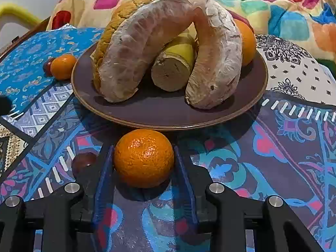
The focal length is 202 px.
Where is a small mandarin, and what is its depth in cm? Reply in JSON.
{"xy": [144, 158], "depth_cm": 10.6}
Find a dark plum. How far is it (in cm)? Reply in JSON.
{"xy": [82, 161], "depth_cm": 12.6}
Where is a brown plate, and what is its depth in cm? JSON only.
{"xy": [167, 118], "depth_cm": 14.3}
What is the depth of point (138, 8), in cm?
13.4
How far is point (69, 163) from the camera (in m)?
0.137
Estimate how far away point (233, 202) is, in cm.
6.3
